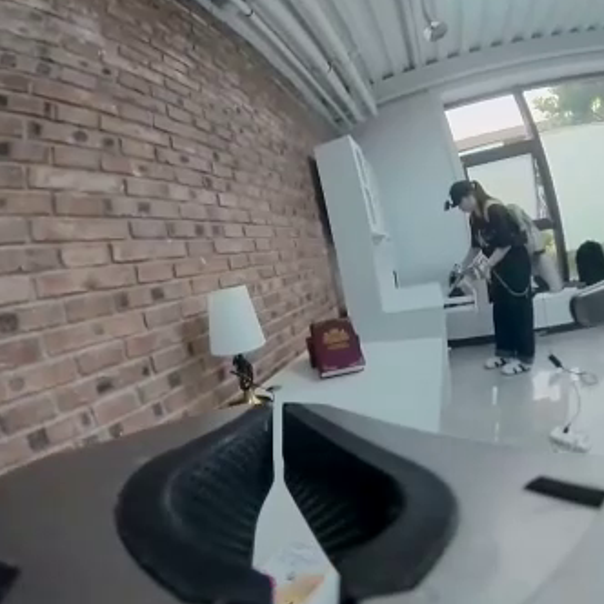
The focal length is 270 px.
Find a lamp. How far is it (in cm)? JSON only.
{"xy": [235, 330], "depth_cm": 70.4}
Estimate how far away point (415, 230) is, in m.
2.511
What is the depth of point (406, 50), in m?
2.012
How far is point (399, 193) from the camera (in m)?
2.560
